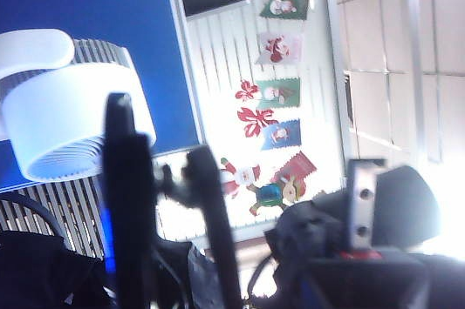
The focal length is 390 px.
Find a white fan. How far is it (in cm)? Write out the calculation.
Position in the image: (33, 88)
Edges: (22, 31), (33, 180)
Size in pixels = √((33 − 22)² + (180 − 31)²) = 149 px
Real size ≈ 19.9 cm
Depth = focal length × real size / size in pixels = 390 × 19.9 / 149 = 52.1 cm
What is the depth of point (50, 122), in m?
0.49
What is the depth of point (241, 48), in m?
2.03
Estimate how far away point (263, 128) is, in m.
2.11
